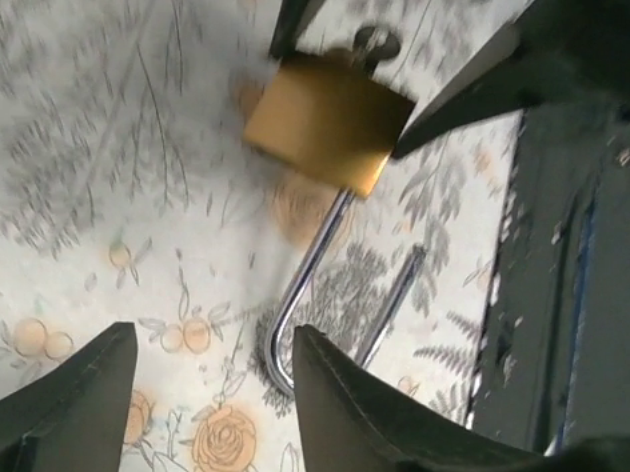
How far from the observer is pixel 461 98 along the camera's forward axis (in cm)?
19.8

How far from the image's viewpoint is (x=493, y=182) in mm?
319

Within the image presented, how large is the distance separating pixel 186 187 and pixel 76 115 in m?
0.05

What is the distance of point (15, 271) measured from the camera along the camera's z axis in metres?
0.18

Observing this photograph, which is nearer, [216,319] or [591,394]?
[216,319]

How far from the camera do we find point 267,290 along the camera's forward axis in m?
0.24

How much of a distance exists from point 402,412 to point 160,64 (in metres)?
0.18

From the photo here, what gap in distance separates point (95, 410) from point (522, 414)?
254 millimetres

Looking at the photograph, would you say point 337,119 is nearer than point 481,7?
Yes

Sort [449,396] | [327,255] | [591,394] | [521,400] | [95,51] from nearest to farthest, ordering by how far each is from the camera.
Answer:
[95,51] < [327,255] < [449,396] < [521,400] < [591,394]

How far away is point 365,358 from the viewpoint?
10.04 inches

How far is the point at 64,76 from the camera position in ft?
0.67

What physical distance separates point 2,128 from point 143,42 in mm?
68

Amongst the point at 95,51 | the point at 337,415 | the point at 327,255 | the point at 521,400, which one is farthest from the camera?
the point at 521,400

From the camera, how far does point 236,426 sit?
8.55 inches

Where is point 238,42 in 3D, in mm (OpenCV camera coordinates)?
(-34, -84, 250)

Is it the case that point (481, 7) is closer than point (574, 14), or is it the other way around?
point (574, 14)

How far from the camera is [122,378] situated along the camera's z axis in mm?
123

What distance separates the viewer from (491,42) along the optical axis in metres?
0.21

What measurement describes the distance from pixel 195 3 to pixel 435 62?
0.13 m

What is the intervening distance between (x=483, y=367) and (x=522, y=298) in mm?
46

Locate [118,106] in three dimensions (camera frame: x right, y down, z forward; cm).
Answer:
(-7.6, -5.0, 21.5)

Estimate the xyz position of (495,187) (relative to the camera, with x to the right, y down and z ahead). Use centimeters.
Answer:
(9.3, -2.5, 32.0)
